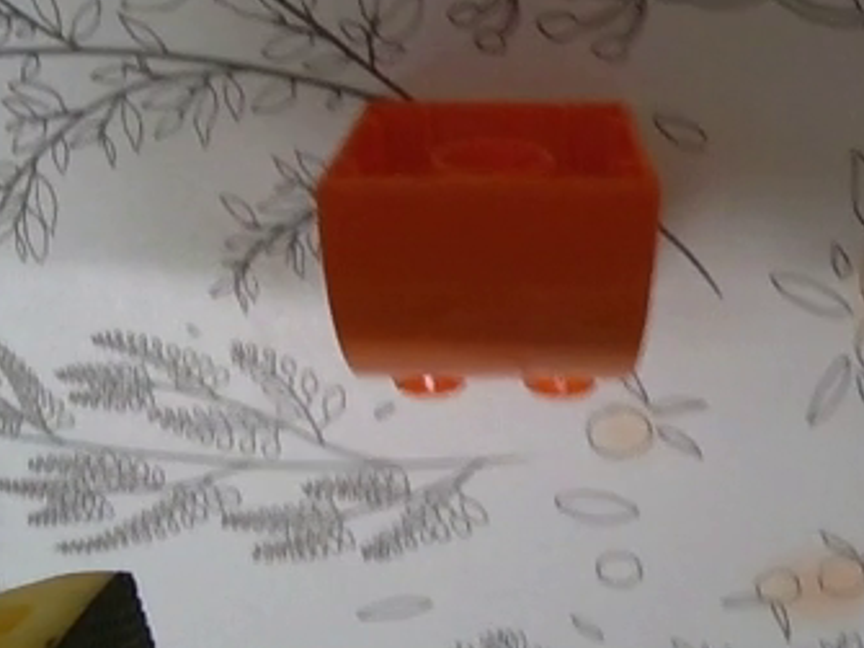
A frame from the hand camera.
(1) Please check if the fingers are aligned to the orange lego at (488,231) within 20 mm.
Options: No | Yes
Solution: No
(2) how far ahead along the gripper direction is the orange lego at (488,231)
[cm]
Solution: 1.5 cm
